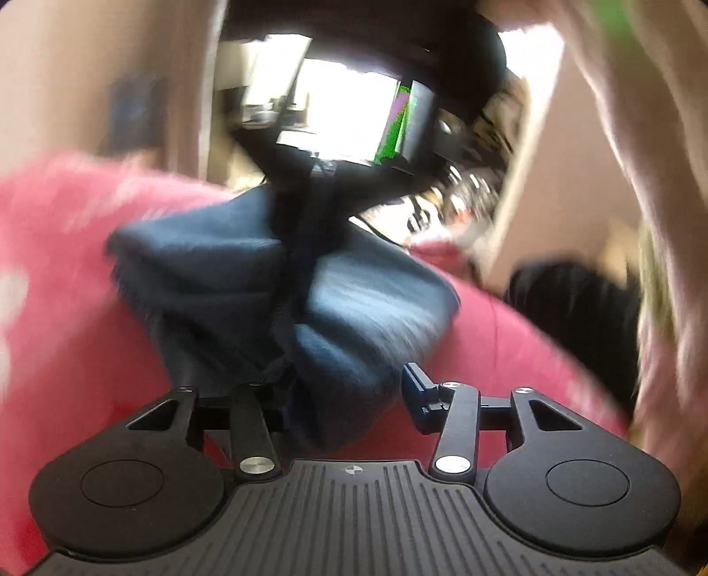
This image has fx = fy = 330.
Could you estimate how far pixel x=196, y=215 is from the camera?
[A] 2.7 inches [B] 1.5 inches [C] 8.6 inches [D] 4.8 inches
C
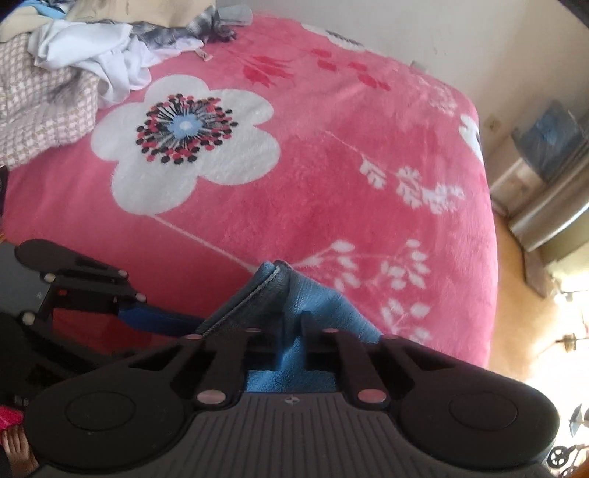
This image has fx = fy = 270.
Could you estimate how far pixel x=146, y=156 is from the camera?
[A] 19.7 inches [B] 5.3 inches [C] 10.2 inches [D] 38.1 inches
C
